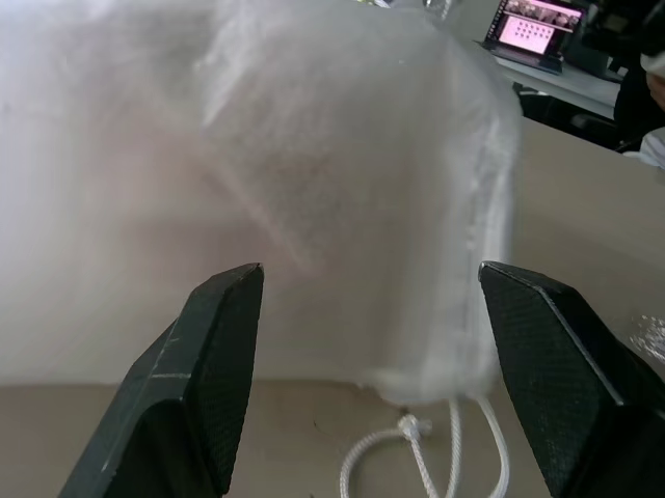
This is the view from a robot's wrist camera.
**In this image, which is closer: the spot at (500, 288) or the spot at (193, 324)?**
spot at (193, 324)

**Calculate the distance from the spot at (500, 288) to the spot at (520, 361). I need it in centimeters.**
1.9

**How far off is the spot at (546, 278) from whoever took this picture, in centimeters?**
8.1

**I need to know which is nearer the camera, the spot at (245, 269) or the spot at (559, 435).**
spot at (559, 435)

